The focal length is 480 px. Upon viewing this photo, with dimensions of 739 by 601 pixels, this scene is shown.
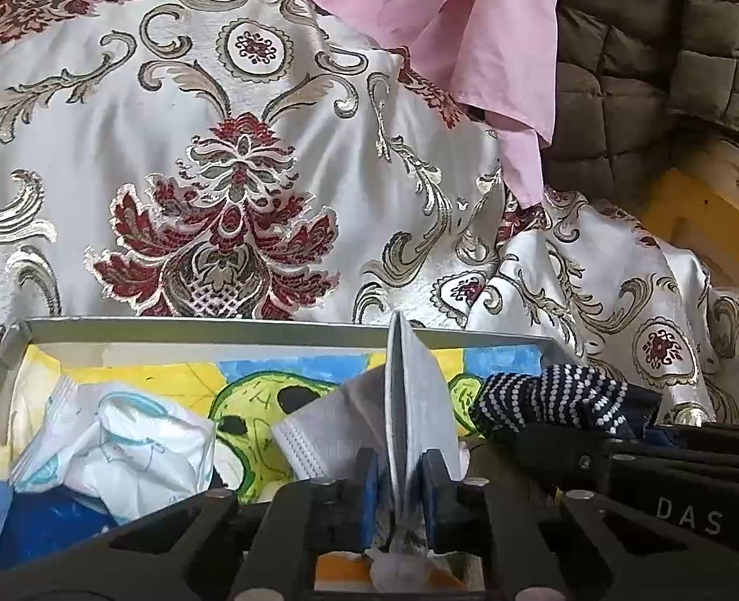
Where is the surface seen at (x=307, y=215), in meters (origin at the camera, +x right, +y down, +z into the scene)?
(-0.042, -0.057, 0.319)

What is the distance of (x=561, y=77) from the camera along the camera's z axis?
0.518 m

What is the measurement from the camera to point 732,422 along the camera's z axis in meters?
0.280

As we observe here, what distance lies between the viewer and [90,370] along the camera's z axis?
0.214 metres

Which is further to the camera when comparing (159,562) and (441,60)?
(441,60)

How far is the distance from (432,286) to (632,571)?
0.324 metres

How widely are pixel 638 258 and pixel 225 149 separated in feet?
1.247

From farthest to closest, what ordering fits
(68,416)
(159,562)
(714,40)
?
(714,40) → (68,416) → (159,562)

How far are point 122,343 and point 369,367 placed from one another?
0.464 ft

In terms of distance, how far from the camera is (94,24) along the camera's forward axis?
266 millimetres

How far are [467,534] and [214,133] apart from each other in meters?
0.285

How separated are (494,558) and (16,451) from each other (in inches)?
7.70

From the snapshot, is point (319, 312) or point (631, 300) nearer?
point (319, 312)

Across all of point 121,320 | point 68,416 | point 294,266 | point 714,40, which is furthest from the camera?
point 714,40

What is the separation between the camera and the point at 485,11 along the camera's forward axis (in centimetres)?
46.6

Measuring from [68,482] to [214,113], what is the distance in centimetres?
24.6

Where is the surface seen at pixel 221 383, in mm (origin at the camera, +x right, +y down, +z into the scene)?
(-78, 42, 242)

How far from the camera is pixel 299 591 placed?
59 millimetres

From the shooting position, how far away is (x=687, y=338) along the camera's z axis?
322mm

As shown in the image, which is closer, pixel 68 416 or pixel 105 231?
pixel 68 416

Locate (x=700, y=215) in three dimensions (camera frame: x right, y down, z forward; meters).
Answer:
(0.398, -0.114, 0.477)

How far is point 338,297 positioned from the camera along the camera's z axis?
34.2 cm

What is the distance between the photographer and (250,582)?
61 millimetres
